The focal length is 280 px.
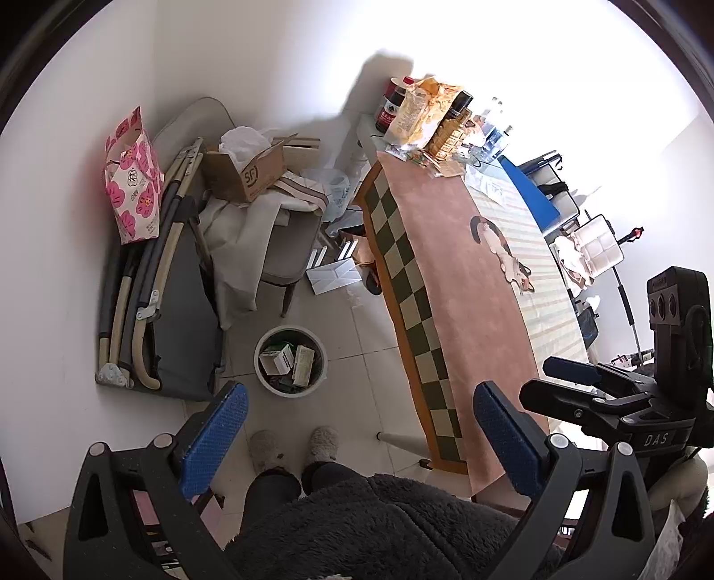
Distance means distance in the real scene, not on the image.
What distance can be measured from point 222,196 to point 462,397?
80.2 cm

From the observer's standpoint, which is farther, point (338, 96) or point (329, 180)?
point (329, 180)

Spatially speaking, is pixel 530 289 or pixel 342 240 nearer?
pixel 530 289

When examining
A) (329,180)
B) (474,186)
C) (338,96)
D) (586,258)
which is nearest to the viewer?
(338,96)

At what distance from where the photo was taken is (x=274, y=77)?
0.58 m

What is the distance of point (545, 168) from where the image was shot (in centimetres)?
113.4

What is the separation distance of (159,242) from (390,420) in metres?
1.10

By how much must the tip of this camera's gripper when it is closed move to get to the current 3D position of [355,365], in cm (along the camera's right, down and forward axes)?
(-1.9, 24.5, 105.6)

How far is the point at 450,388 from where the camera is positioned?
0.54 m

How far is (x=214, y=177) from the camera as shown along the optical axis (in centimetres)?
62.1

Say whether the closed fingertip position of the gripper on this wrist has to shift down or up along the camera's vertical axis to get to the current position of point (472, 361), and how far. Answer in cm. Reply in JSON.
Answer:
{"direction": "down", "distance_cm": 9.5}

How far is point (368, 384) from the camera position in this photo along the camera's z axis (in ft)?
3.84

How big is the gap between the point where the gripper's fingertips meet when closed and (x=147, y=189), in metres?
0.48

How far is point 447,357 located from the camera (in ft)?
1.80

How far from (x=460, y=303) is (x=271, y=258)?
0.54 metres

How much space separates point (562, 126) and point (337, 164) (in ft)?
3.81

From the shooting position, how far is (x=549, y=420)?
0.58 meters

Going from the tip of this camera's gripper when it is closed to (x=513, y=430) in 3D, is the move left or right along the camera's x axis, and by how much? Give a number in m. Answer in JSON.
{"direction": "right", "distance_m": 0.054}

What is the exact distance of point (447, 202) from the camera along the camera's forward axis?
724 millimetres

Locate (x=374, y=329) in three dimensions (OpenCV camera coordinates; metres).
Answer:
(0.069, 0.129, 1.280)

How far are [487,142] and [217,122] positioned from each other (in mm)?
992

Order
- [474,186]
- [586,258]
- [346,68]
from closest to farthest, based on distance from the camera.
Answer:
[346,68] → [474,186] → [586,258]

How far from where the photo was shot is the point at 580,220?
5.707 ft

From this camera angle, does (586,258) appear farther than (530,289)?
Yes

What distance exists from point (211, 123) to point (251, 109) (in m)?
0.15

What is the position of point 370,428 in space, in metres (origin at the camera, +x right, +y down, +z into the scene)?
(0.047, 0.548, 1.098)

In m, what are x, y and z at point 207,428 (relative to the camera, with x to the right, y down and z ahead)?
(-0.054, 0.045, 0.079)
